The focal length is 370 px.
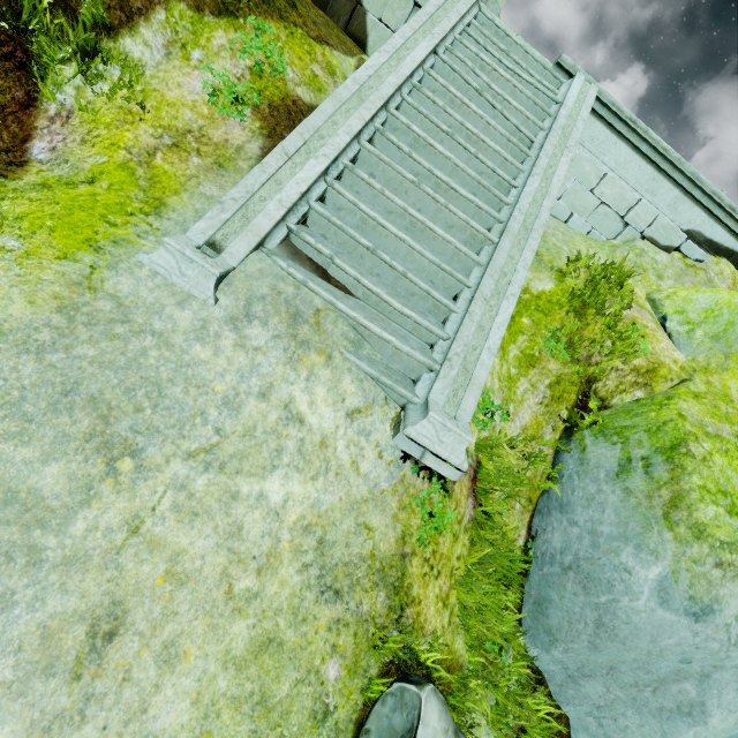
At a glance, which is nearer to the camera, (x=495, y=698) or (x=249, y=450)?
(x=249, y=450)

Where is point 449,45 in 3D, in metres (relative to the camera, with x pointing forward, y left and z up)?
(5.55, -1.20, 4.86)

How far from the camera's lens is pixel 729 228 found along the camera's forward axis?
7344mm

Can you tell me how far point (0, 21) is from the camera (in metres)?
2.93

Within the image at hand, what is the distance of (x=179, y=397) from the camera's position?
2545mm

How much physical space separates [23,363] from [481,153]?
18.6 ft

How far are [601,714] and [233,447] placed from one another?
5.04 meters

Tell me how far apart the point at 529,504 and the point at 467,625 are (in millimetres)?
1802

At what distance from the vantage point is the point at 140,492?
224 cm

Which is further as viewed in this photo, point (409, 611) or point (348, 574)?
point (409, 611)

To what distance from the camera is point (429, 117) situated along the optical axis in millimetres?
4918

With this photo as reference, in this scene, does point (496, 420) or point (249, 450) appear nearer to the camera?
point (249, 450)

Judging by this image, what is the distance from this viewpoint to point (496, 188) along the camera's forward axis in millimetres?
5184

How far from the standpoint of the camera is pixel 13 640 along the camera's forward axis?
1789mm

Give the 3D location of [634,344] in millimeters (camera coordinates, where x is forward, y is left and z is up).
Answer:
(5070, -3652, 341)

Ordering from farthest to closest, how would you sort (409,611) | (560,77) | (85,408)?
(560,77), (409,611), (85,408)

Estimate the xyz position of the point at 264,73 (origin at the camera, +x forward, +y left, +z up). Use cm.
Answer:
(404, 114, 324)

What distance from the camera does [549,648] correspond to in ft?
14.0

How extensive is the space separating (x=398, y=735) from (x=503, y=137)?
6766mm

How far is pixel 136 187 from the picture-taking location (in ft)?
10.2

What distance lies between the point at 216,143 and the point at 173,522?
3433 millimetres

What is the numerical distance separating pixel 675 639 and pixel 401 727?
3.01m

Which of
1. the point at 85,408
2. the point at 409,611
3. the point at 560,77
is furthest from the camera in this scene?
the point at 560,77
